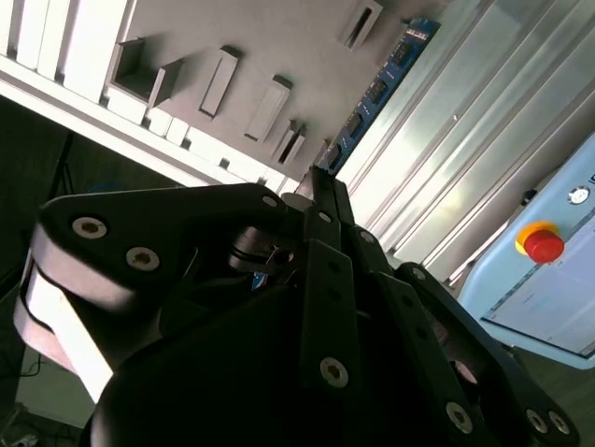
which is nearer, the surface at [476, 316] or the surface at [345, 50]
The surface at [345, 50]

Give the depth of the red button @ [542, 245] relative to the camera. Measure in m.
Roughly 0.316 meters

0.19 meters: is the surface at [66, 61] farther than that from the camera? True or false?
True

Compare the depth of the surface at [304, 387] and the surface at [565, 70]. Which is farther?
The surface at [565, 70]

